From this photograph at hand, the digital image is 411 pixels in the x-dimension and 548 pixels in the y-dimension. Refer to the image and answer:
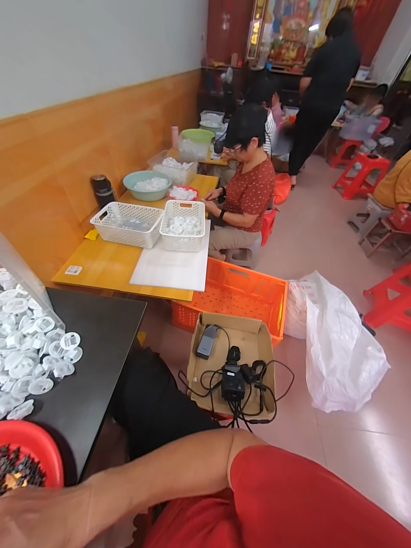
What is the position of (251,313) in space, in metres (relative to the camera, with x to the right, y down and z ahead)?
(0.314, 0.267, 1.307)

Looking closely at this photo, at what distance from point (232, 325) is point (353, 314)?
2.516 ft

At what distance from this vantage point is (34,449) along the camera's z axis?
0.290 meters

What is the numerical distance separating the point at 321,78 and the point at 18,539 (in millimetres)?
3040

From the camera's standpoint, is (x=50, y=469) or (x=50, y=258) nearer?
(x=50, y=469)

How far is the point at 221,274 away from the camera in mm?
1309

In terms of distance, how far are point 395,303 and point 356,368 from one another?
72.7 centimetres

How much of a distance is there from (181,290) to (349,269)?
180.2cm

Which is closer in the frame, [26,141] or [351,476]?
[26,141]

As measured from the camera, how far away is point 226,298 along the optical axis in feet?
4.540

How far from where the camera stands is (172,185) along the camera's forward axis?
1.276 meters

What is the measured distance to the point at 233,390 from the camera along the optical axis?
658mm

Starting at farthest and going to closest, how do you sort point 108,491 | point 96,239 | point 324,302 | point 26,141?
point 324,302, point 96,239, point 26,141, point 108,491

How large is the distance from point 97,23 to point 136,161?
1.374 m

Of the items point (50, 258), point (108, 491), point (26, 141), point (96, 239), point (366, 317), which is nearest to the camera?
point (108, 491)

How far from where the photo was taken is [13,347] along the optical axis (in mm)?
361

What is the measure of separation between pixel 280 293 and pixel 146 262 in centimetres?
85.7

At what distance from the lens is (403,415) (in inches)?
41.38

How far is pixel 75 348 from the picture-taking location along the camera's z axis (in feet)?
1.277

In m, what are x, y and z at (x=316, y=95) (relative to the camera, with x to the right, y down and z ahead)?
(1.166, -1.863, 2.000)

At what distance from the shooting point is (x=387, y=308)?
4.319ft

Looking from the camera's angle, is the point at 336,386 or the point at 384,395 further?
the point at 384,395

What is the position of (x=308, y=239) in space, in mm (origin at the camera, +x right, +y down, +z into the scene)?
(1086, -359, 2016)
